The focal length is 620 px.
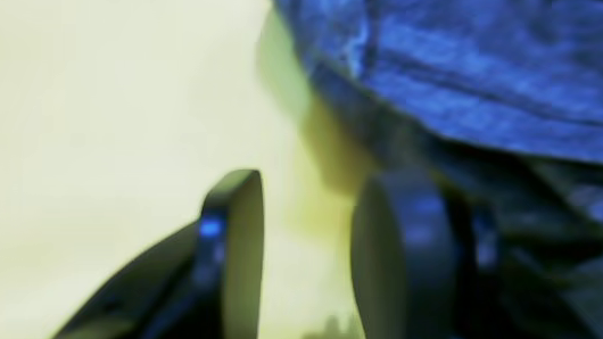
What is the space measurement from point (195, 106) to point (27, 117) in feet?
0.145

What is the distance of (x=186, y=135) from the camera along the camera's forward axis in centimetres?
18.0

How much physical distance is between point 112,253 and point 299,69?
0.247 ft

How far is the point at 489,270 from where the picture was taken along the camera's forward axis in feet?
0.275

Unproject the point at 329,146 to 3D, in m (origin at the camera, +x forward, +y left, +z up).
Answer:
(0.184, -0.009, 0.006)

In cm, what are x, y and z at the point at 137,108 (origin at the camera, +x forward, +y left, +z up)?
(18.1, 4.5, 1.6)

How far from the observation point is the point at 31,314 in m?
0.161

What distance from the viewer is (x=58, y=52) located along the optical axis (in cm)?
18.2

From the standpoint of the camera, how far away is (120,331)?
7.5 cm

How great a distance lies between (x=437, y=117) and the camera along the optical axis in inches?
5.97

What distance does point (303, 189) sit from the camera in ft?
0.590

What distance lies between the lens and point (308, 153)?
18.3cm

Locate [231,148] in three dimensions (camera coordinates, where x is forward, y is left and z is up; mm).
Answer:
(181, 19, 5)

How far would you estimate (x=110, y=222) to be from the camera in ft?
0.559
